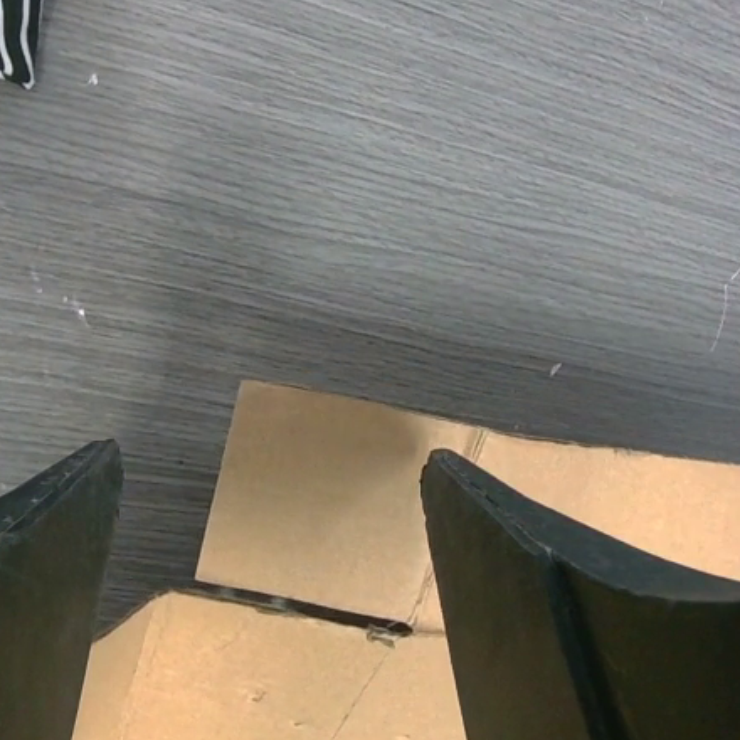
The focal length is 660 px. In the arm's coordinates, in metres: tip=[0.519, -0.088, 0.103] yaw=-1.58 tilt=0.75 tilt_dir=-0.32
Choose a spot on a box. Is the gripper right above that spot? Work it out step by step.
Box: at (327, 508)
Going straight down, the gripper lands at: (263, 449)
Error right in the image ≈ 0.016 m
Error up in the image ≈ -0.016 m
Image right, in the arm's axes = (cos(yaw), sin(yaw)) = (cos(-1.58), sin(-1.58)) = (-0.009, -1.000)
Image up, in the arm's axes = (-sin(yaw), cos(yaw)) = (1.000, -0.009)
Move = error right · image right + error up · image up = 0.016 · (-0.009, -1.000) + (-0.016) · (1.000, -0.009) = (-0.016, -0.016) m
Goal = tip + move = (0.519, -0.088) + (-0.016, -0.016) = (0.503, -0.104) m
Length of the move = √((-0.016)² + (-0.016)²) = 0.023 m
Lined up (within 0.02 m)? 0.023 ≥ 0.02, so no
